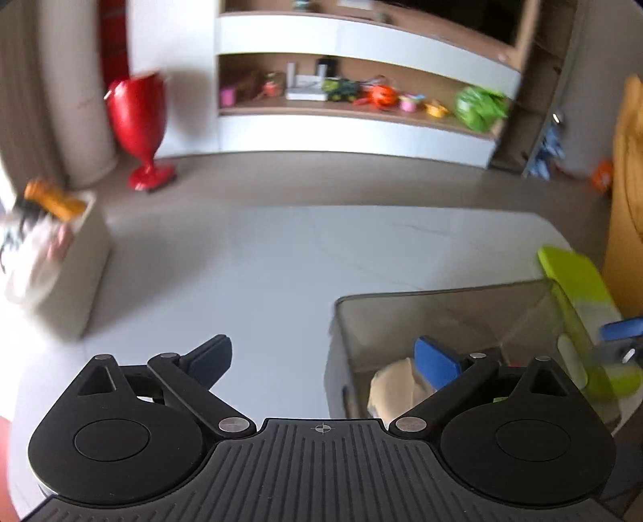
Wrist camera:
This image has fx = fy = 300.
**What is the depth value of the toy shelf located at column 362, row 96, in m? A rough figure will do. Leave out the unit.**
1.53

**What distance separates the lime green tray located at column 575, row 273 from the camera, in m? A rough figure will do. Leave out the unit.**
0.53

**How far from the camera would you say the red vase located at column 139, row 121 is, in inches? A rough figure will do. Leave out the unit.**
37

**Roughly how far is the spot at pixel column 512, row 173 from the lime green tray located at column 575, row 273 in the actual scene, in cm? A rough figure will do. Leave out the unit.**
168

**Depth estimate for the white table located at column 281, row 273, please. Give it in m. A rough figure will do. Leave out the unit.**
0.47

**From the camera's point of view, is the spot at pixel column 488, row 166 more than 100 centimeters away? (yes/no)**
Yes.

